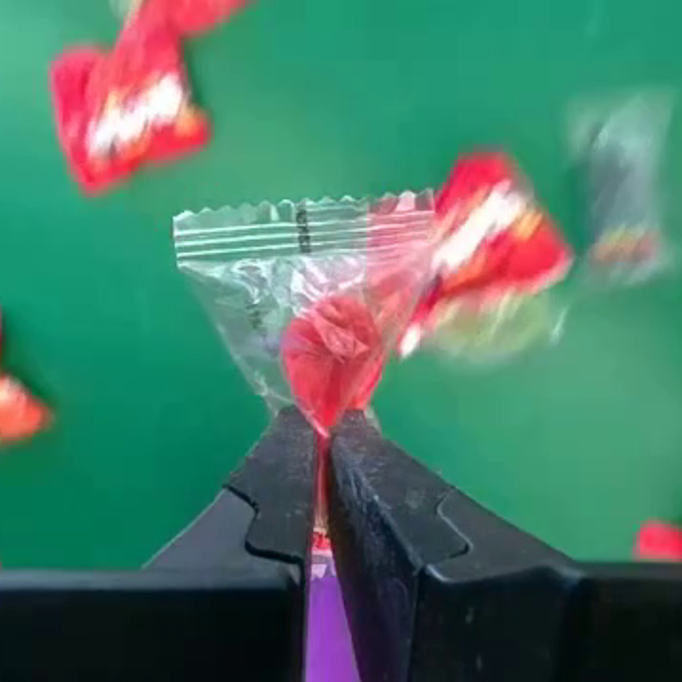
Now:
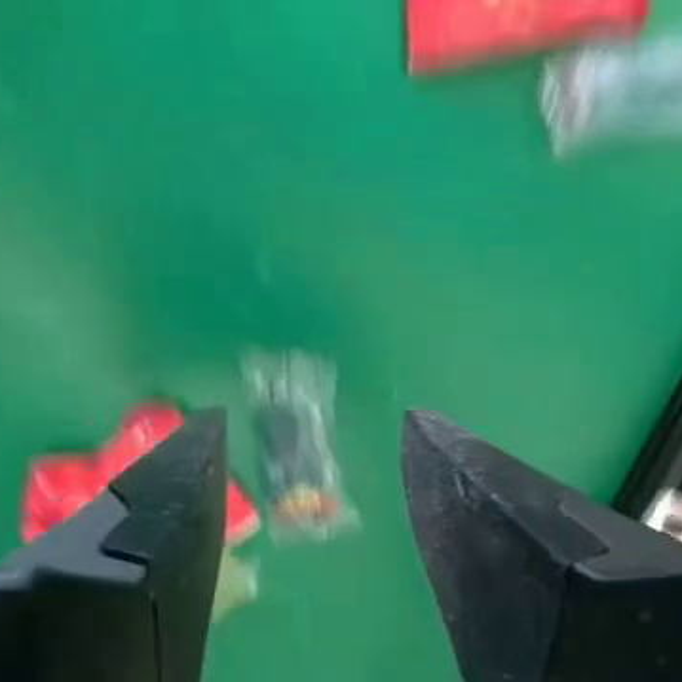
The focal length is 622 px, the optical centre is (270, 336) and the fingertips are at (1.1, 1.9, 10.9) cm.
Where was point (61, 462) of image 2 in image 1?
[395, 200]
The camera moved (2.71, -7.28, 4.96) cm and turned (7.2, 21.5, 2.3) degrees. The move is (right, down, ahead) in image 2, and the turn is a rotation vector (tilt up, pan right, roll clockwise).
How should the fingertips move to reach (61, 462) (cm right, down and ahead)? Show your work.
Match in image 1: (395, 200)
Lens distortion: small
With the camera's turn undone = (395, 200) rotated by (-7.2, -21.5, -2.3) degrees = (155, 281)
Shift in y = 281 - 462 = -181 px
Pixels from centre = 281 - 336 = -55 px
Depth = (focal length * move down - pixels from centre * move ahead) / shift = (622 * (-7.28) - (-55) * 4.96) / (-181) = (-4528.16 - (-272.8)) / (-181) = -4255.36 / (-181) = 23.5 cm
Right of the camera = (x - centre x) * depth / focal length = (61 - 270) * 23.5 / 622 = -7.9 cm
Down from the camera = (y - centre y) * depth / focal length = (462 - 336) * 23.5 / 622 = 4.8 cm
From the fingertips = (right, down, depth) - fingertips = (-7.9, 4.8, 23.5) - (1.1, 1.9, 10.9) = (-9.0, 2.9, 12.6) cm
Between the fingers? no
